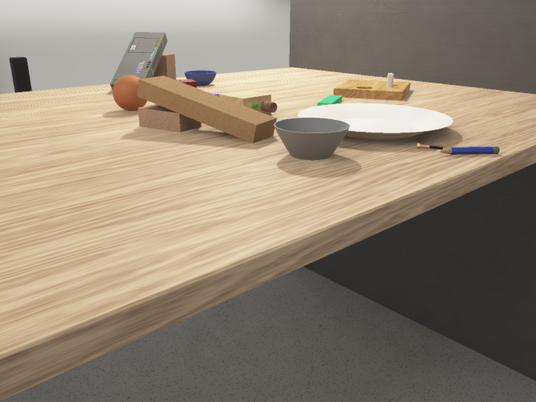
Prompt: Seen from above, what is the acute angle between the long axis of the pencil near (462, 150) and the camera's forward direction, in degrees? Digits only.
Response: 86

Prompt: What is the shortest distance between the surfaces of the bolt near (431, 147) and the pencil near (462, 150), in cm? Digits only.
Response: 1.2

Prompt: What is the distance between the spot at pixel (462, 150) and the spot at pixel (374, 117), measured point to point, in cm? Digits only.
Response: 24.3

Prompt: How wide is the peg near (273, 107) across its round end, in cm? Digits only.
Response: 1.8

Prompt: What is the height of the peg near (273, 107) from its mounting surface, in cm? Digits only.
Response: 2.6

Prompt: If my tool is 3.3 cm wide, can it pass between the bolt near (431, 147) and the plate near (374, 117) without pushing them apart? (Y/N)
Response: N.

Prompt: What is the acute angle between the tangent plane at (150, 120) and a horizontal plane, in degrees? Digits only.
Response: 90

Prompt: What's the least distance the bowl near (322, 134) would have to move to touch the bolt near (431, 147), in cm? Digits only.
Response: 11.0

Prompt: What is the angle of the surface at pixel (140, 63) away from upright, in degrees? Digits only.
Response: 56

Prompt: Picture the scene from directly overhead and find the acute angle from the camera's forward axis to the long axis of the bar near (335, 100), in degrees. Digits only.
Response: 20

